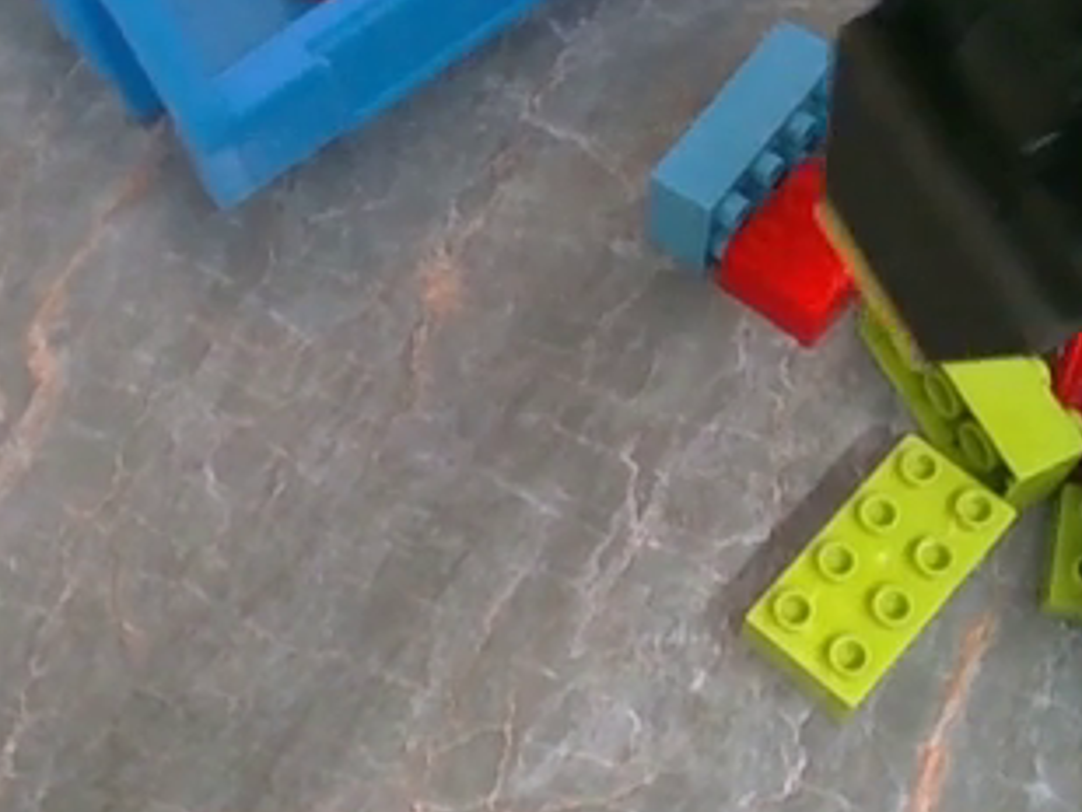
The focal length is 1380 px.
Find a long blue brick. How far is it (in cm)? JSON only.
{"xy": [765, 120], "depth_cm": 36.4}
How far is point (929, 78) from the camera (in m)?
0.211
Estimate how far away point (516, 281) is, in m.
0.385
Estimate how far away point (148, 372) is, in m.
0.380
